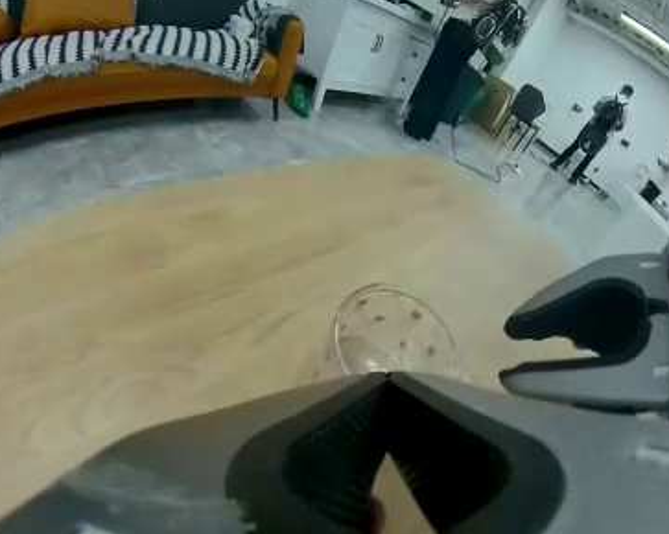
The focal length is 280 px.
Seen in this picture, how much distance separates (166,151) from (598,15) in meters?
6.157

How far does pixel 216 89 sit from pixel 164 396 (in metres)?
1.251

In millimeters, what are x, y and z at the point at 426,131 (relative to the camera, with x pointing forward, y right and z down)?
(1811, 662, -995)

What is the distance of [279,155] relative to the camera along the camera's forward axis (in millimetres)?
1197

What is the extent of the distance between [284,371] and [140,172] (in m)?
1.031

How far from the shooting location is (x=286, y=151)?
1.229 meters

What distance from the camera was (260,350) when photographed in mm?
231

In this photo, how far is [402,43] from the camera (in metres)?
1.496

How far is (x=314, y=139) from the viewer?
1383 mm

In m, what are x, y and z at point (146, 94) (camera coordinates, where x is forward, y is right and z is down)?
(0.887, -0.764, -0.644)

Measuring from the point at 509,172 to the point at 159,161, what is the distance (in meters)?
2.651

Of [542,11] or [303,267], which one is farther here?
[542,11]

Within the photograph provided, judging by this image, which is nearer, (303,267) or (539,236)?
(303,267)

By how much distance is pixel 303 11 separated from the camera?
1356mm

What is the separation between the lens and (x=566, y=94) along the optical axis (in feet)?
10.444

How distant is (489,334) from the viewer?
308 mm

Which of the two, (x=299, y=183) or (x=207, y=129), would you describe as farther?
(x=207, y=129)

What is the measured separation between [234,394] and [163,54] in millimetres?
1192

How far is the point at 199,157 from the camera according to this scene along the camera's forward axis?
3.394 feet

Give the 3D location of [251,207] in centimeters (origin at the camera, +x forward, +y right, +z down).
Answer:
(32.5, -10.0, -7.0)

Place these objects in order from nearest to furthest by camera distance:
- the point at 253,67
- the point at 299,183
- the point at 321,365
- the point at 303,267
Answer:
the point at 321,365 → the point at 303,267 → the point at 299,183 → the point at 253,67

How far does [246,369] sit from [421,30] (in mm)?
2208

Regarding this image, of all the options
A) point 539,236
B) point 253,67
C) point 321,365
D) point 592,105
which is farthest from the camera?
point 592,105
